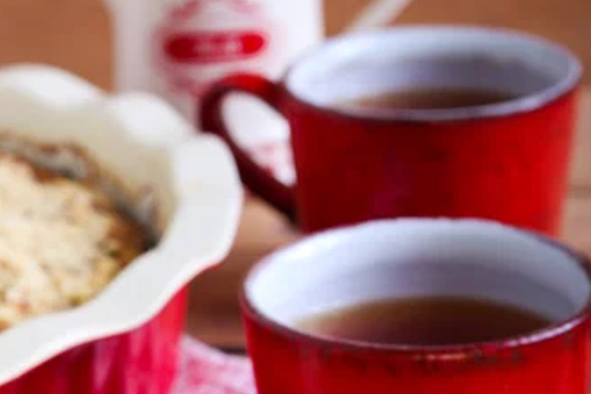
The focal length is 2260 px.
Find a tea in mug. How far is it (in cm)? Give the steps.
Location: (425, 321)
Opposite edges: (298, 323), (548, 319)
Apparent size = √((548 − 298)² + (323 − 319)²) = 250 px
Real size ≈ 6.8 cm
Distance from the camera = focal length × real size / apparent size = 2260 × 6.8 / 250 = 61.5 cm
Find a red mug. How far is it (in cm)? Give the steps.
Location: (416, 138)
Opposite edges: (205, 128), (573, 120)
Apparent size = √((573 − 205)² + (128 − 120)²) = 368 px
Real size ≈ 11.4 cm
Distance from the camera = focal length × real size / apparent size = 2260 × 11.4 / 368 = 70.0 cm
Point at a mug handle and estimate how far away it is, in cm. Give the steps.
Location: (242, 156)
Opposite edges: (226, 76), (291, 219)
Apparent size = √((291 − 226)² + (219 − 76)²) = 157 px
Real size ≈ 5.2 cm
Distance from the camera = focal length × real size / apparent size = 2260 × 5.2 / 157 = 74.9 cm
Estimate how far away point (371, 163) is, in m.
0.689
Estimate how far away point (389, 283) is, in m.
0.620
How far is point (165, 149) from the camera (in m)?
0.720
